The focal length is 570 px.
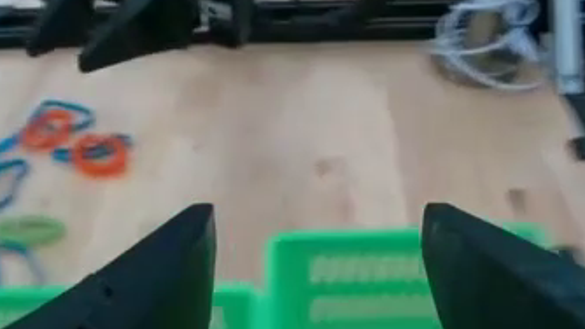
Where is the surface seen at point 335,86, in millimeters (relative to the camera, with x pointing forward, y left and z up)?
(632, -47, 88)

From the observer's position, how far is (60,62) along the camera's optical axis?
2.240ft

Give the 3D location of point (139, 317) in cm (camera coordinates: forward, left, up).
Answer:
(6.4, 1.7, -1.7)

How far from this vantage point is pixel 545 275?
76 millimetres

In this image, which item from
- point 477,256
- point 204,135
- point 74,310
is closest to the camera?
point 74,310

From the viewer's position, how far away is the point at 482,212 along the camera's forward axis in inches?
19.76

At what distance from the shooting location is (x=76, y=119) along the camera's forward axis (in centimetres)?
60.4

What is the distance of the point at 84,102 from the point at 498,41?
0.46m

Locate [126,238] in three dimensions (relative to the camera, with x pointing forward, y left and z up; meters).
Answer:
(0.492, 0.144, -0.064)

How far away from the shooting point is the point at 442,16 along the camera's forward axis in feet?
2.29

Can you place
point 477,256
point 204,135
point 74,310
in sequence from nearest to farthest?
point 74,310
point 477,256
point 204,135

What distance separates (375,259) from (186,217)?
0.522 ft

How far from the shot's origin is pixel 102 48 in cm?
33.6

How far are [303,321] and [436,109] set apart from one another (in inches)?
15.58

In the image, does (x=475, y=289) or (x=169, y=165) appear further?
(x=169, y=165)

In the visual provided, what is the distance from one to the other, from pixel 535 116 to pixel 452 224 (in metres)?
0.54

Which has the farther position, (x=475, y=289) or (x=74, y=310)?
(x=475, y=289)

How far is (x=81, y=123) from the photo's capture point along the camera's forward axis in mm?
599

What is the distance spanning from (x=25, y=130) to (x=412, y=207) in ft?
1.33

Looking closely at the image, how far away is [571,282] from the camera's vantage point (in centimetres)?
7.4

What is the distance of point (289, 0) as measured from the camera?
73.0cm

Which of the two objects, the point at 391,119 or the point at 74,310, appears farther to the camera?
the point at 391,119

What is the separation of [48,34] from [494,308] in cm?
34.4
